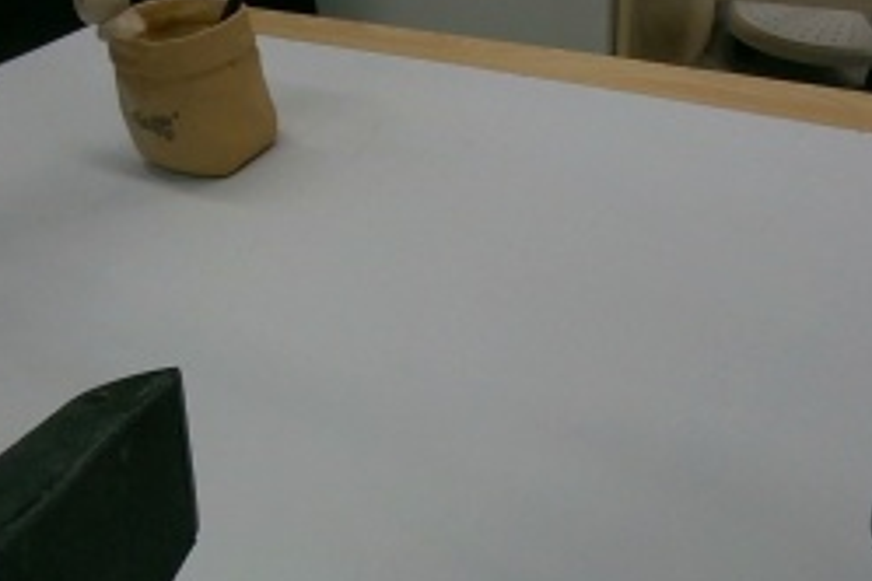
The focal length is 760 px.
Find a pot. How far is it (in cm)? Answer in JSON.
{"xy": [194, 89], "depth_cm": 38.7}
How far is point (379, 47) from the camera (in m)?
0.595
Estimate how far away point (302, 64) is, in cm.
53.8
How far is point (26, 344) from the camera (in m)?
0.324
